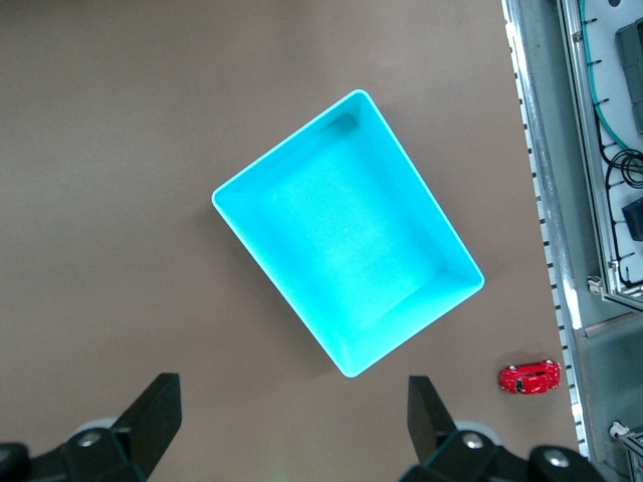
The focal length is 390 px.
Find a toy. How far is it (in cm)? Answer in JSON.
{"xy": [528, 377], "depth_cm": 65.9}
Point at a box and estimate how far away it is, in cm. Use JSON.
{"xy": [347, 261], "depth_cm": 62.5}
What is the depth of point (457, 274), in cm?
60.4
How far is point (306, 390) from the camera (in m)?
0.66
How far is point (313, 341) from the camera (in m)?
0.65
